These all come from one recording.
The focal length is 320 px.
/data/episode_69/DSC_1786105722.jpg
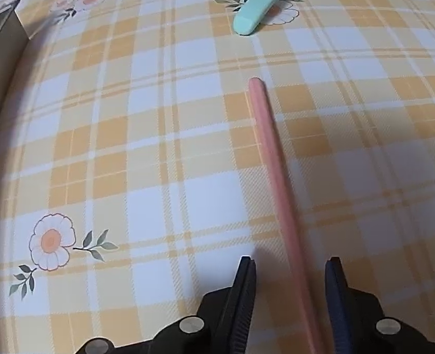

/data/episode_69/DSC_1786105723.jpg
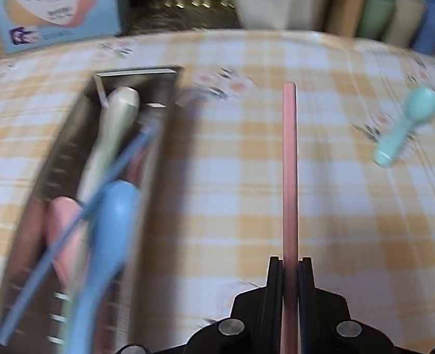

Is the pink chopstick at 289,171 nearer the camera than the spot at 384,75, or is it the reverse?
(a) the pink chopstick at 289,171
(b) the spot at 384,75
(a) the pink chopstick at 289,171
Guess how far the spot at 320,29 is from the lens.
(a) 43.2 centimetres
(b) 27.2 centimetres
(a) 43.2 centimetres
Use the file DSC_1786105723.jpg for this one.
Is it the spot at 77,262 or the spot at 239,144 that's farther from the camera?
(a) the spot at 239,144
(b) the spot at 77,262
(a) the spot at 239,144
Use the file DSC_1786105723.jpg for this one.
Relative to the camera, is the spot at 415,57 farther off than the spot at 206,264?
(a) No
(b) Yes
(b) Yes
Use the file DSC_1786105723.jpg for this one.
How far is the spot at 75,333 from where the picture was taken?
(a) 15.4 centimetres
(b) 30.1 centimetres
(a) 15.4 centimetres
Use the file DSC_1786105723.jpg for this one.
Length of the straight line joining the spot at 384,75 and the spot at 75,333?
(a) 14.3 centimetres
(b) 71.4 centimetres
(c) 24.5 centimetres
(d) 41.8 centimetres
(d) 41.8 centimetres
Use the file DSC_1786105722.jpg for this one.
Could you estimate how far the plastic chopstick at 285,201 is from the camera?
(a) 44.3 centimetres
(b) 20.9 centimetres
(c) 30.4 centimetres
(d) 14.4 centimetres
(d) 14.4 centimetres
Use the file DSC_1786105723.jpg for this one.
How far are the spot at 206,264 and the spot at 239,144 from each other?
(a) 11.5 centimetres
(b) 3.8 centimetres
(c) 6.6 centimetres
(a) 11.5 centimetres
